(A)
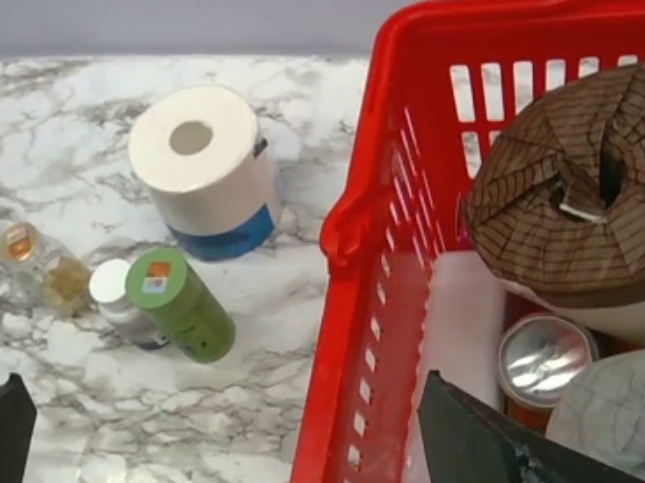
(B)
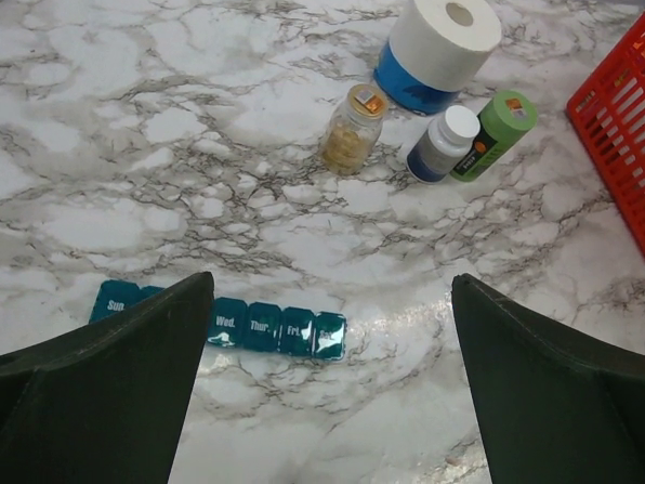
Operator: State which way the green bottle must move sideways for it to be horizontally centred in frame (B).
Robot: left
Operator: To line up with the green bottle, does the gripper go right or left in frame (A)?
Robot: left
